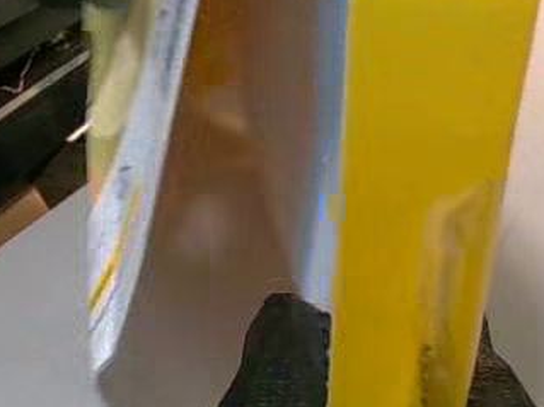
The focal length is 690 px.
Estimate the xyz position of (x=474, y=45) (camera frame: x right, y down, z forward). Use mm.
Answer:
(17, -13, 58)

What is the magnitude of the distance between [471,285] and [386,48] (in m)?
0.021

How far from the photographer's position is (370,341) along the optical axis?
0.060m

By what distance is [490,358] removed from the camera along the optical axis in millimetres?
70

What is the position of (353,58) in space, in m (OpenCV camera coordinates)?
(0.007, -0.012, 0.058)

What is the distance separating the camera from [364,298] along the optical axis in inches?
2.33

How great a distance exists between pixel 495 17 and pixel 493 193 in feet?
0.048

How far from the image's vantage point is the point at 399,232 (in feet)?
0.193

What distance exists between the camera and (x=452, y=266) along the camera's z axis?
0.192ft

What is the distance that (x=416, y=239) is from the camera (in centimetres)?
5.9

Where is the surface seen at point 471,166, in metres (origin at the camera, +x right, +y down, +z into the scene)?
(0.017, -0.003, 0.058)

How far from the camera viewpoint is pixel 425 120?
59 mm

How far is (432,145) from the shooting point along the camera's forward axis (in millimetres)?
59

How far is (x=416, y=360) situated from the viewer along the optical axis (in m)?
0.060
